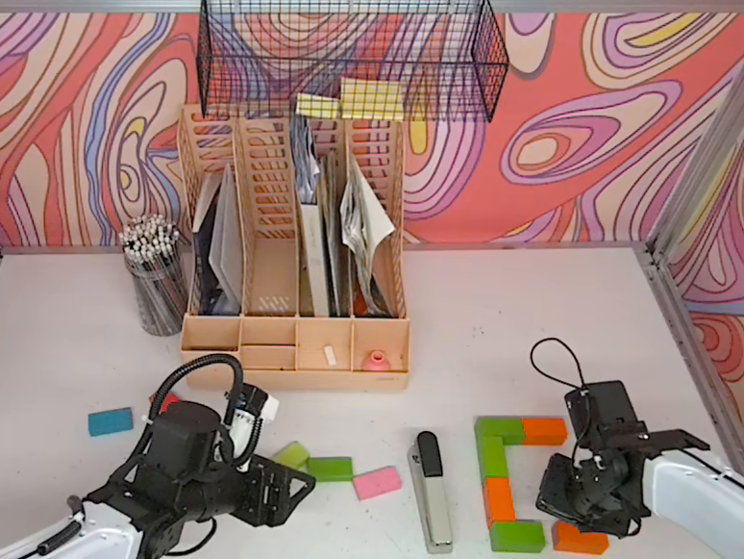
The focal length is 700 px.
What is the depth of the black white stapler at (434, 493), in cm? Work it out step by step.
Physical size ≈ 15.6 cm
Opposite edges: (425, 431), (442, 555)
Size in pixels = √((442 - 425)² + (555 - 431)²) = 125 px
Depth = focal length × physical size / size in pixels = 700 × 15.6 / 125 = 87.4 cm
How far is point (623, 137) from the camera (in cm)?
111.0
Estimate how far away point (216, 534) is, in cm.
78.4
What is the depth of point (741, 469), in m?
1.00
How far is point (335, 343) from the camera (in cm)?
104.9
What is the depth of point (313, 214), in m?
0.87
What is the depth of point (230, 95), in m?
1.06
